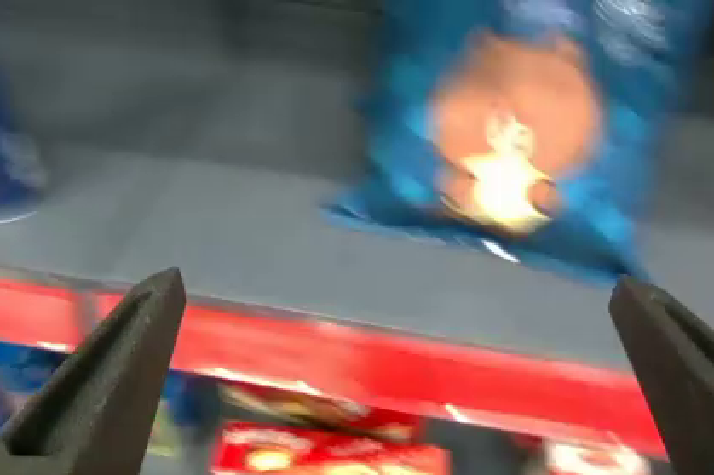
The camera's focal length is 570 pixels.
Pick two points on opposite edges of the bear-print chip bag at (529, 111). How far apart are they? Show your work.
Actual size ≈ 15.8 cm
Opposite edges: (375, 78), (655, 139)
Size in pixels = √((655 - 375)² + (139 - 78)²) = 287 px
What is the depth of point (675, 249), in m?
0.367
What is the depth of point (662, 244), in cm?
36.9
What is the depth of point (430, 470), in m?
0.555
